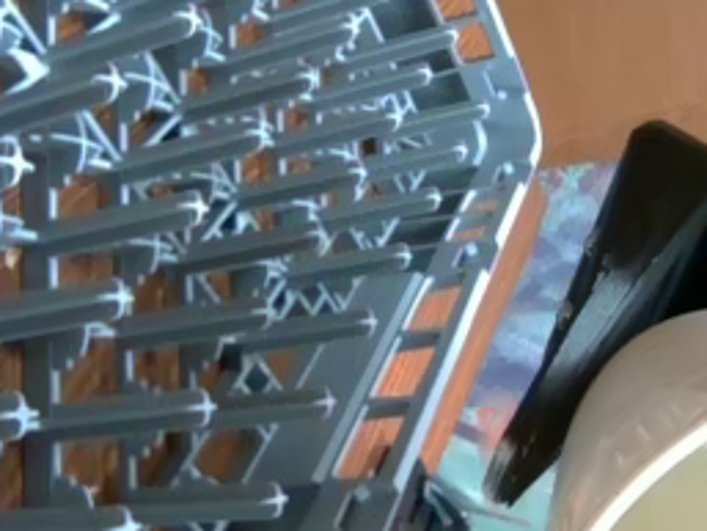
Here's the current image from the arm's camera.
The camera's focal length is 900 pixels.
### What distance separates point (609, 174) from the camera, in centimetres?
Roughly 83.4 cm from the viewpoint.

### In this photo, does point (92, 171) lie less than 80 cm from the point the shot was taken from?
yep

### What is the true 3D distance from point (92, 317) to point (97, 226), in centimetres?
Roughly 4.4 cm.

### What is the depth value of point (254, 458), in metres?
Approximately 0.470 m.

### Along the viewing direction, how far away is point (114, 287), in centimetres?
Point (114, 287) sits about 32.5 cm away.

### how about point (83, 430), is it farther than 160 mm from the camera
yep

